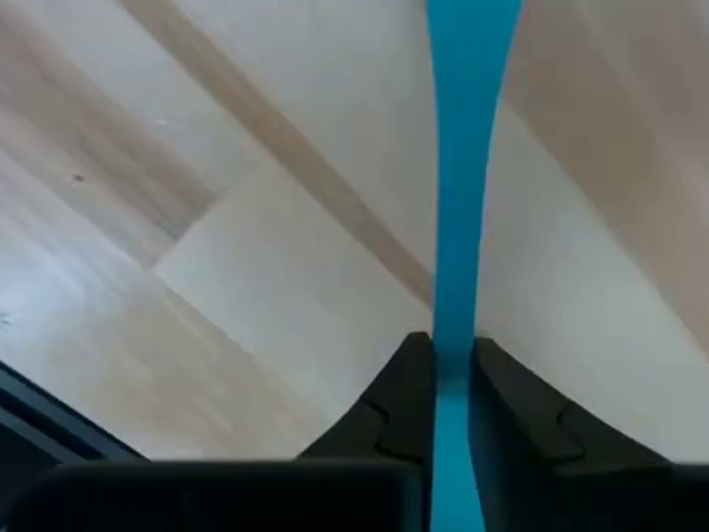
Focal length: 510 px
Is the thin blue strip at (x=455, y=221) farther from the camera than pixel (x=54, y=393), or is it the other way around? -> pixel (x=54, y=393)
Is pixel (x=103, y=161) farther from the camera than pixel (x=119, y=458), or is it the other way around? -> pixel (x=119, y=458)
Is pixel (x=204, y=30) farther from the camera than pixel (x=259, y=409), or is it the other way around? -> pixel (x=259, y=409)
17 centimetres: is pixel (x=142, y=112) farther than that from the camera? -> no
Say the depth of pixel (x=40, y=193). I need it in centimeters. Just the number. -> 12.1
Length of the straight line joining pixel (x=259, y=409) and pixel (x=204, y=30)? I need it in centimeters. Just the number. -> 9.5
